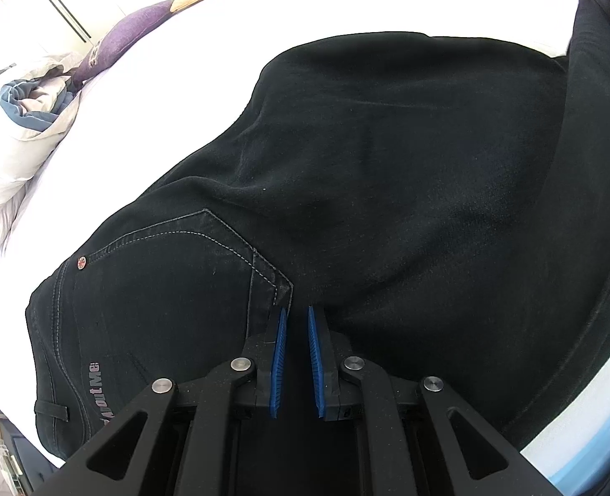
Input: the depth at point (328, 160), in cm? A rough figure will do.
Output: 13
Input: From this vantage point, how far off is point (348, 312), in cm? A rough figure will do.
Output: 11
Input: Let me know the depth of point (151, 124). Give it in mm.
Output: 250
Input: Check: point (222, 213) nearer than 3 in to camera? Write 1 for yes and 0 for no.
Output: 0
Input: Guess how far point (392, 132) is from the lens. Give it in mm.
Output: 120
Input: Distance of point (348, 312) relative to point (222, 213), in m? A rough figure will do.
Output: 0.09
